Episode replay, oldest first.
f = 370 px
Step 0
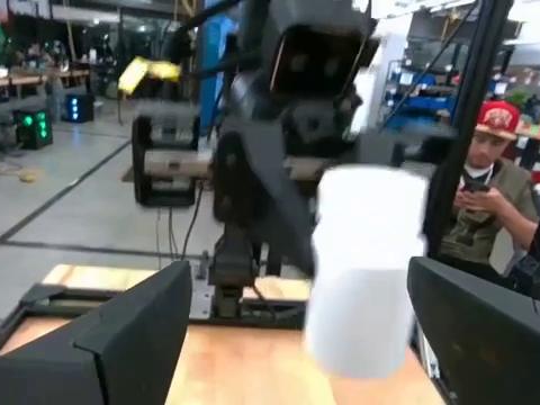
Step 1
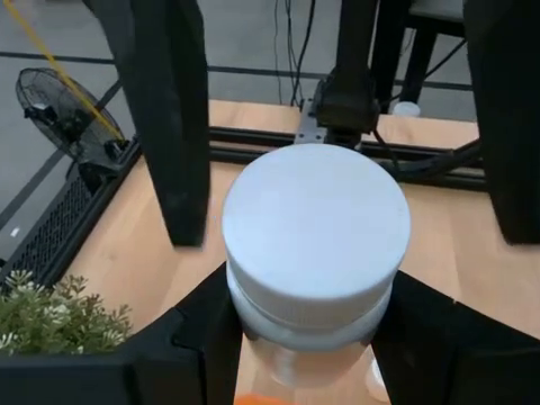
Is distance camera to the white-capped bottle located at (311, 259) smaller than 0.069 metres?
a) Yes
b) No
a
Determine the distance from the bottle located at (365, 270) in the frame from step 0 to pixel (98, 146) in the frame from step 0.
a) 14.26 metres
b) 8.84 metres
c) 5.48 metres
c
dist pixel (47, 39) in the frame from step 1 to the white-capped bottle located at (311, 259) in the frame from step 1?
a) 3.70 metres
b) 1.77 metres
a
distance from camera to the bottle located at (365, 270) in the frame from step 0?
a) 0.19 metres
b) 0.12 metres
b
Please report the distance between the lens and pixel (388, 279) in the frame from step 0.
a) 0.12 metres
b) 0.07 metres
a
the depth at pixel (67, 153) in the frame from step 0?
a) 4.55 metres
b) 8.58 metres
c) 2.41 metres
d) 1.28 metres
a
